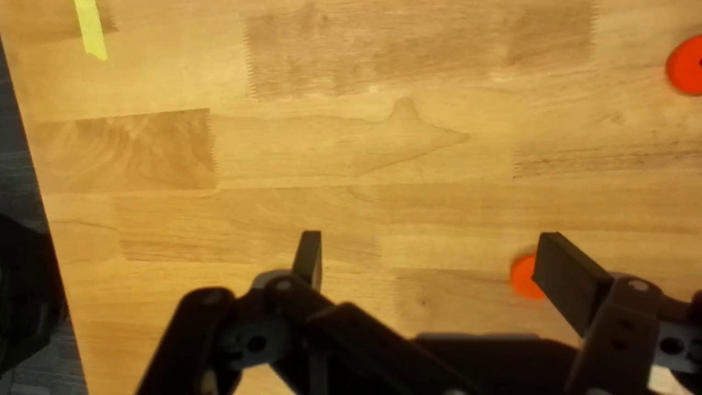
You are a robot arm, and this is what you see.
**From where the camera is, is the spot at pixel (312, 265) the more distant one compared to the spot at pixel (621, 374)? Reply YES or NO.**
YES

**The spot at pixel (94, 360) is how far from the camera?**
48.8 centimeters

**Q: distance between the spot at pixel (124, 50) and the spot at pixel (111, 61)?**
1.9 centimeters

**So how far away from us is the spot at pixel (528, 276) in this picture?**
32.9 centimeters

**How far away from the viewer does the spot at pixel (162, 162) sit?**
39.9 centimeters

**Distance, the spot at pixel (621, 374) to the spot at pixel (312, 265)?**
8.3 centimeters

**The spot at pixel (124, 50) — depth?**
38.2 centimeters

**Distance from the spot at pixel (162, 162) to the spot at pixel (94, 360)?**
27.8 centimeters

